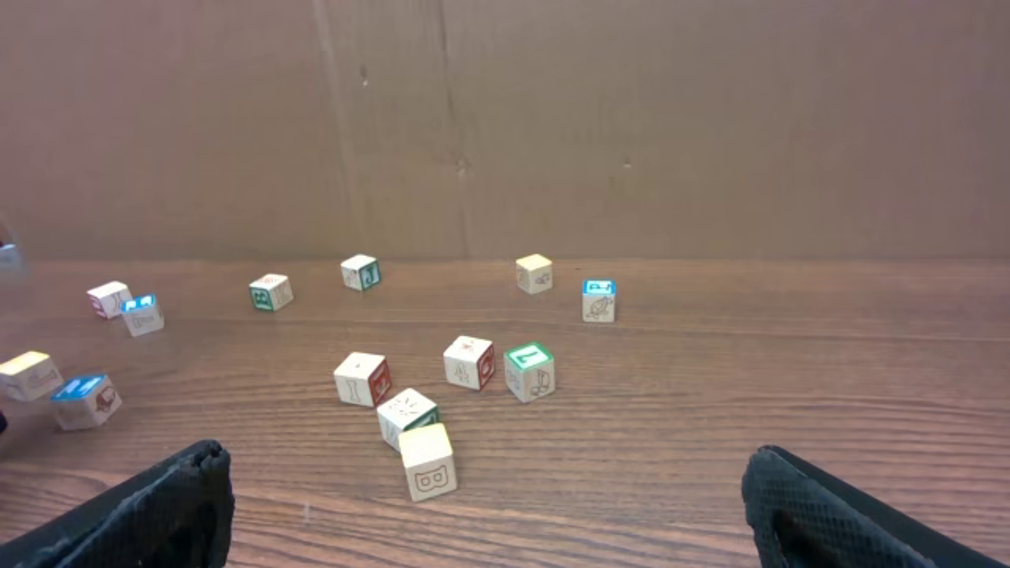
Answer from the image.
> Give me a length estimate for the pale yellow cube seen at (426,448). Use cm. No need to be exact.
about 4 cm
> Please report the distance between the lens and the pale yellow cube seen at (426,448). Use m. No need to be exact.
about 0.31 m
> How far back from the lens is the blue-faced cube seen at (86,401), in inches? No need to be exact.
about 15 in
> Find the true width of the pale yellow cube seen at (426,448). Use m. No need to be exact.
about 0.03 m
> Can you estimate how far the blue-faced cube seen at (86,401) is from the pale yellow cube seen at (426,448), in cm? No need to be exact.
about 29 cm
